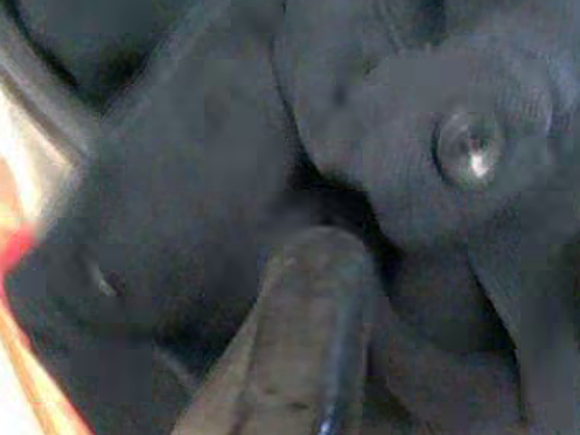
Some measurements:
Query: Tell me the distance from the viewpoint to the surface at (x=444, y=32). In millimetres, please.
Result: 107 millimetres.
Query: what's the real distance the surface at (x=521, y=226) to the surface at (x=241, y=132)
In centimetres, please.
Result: 4.8 centimetres.
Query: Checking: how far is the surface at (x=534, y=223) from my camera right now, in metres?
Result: 0.099 metres.
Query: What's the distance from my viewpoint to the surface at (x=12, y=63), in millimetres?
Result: 151 millimetres.
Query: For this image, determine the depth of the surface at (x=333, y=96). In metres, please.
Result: 0.105 metres.
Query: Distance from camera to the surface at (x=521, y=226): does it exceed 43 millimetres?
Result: Yes.
